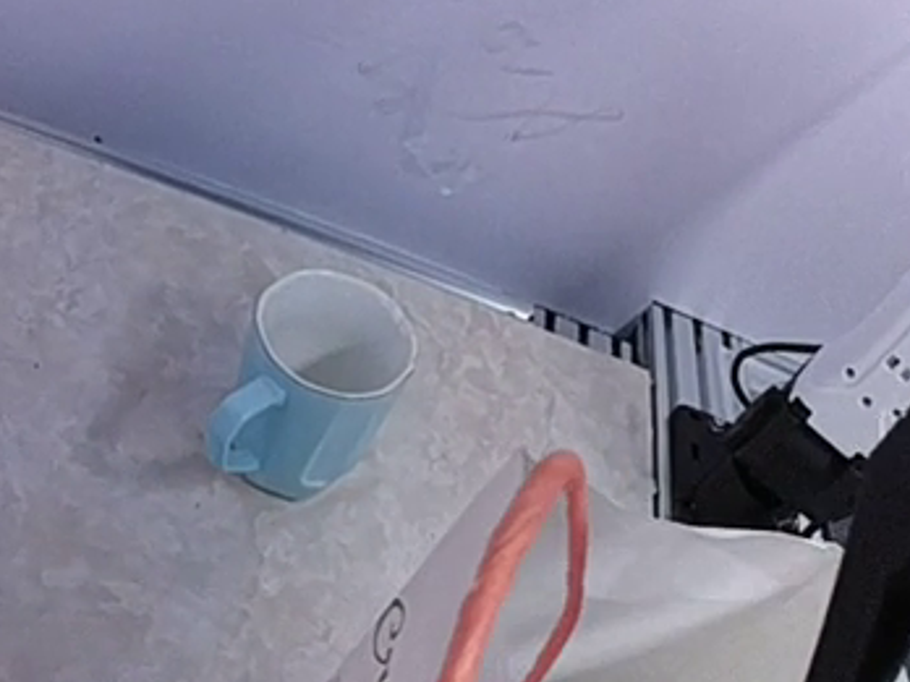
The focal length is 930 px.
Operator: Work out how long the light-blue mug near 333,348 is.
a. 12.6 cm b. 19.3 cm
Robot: a. 12.6 cm
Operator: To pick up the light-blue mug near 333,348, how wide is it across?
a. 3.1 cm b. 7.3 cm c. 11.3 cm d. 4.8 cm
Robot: b. 7.3 cm
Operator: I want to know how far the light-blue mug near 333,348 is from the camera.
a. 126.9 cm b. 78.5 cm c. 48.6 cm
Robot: c. 48.6 cm
